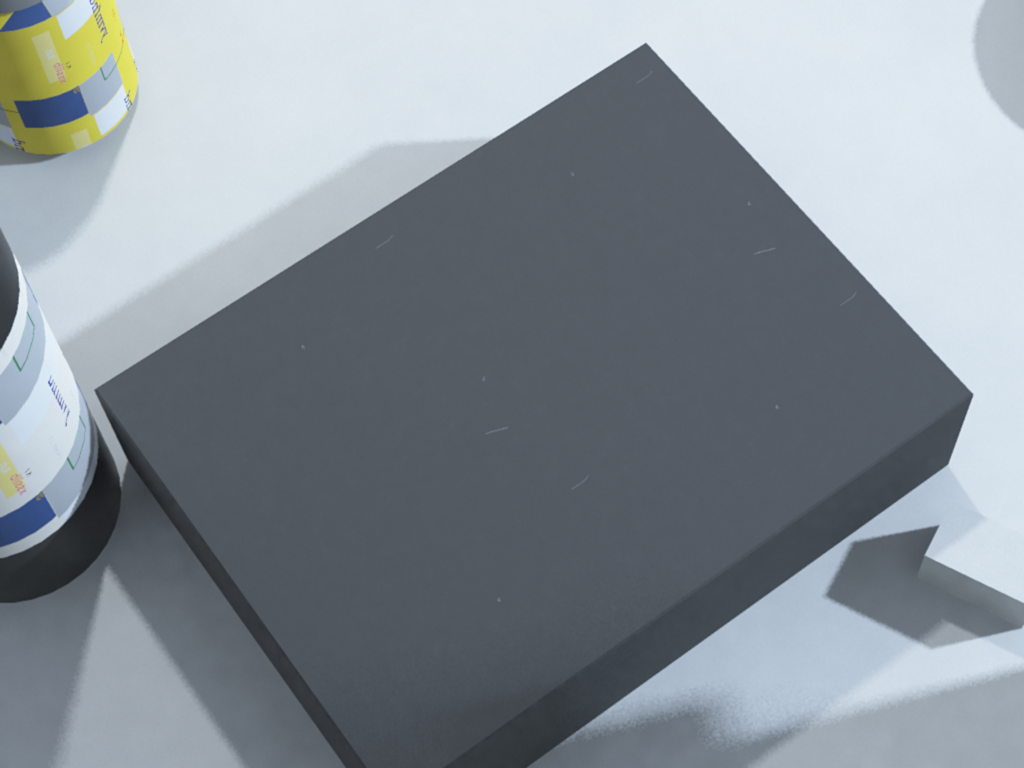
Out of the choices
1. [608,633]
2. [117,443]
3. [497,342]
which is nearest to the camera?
[608,633]

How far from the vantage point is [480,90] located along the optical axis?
32.74 inches

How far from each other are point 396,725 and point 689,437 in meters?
0.135

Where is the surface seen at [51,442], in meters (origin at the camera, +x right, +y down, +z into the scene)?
(-0.146, 0.019, 0.674)

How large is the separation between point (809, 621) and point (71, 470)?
25.4cm

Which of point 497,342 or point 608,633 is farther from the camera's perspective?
point 497,342

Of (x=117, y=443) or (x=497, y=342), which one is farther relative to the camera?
(x=117, y=443)

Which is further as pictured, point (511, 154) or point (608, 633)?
point (511, 154)

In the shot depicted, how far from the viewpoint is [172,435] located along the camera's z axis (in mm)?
705

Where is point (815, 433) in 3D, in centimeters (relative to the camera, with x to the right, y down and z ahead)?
(10.0, 1.6, 69.7)

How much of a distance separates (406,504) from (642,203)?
0.138m

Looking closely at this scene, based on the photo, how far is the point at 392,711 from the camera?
2.165ft

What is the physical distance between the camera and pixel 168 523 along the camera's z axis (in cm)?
75.4

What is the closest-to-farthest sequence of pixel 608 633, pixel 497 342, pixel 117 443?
pixel 608 633 < pixel 497 342 < pixel 117 443

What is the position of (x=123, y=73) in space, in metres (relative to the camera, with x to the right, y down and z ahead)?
(-0.148, -0.119, 0.811)

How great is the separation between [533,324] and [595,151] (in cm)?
7.2

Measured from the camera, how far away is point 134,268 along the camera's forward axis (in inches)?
31.55

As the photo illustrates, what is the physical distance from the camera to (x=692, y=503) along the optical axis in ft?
2.256

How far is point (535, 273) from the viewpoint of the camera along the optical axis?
728 mm

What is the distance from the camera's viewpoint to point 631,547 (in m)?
0.682

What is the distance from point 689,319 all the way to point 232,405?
156mm

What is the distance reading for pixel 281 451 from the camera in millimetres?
701

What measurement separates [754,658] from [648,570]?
70 mm
